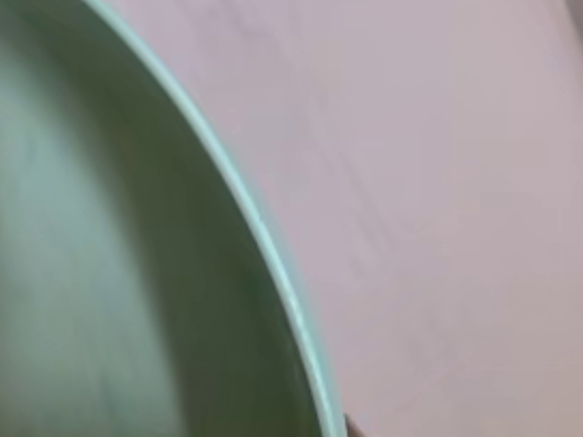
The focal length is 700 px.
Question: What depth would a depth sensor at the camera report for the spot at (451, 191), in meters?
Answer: Somewhere near 0.584 m.

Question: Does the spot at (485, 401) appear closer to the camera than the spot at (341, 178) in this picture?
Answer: No.

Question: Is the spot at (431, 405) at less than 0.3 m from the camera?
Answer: No.

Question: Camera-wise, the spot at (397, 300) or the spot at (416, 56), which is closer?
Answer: Looks like the spot at (416, 56).

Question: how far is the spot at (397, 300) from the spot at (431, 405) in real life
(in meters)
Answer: Around 0.156 m, point to point.

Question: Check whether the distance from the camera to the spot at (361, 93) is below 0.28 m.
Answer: No.

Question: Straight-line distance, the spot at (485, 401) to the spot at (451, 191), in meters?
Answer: Looks like 0.270 m.

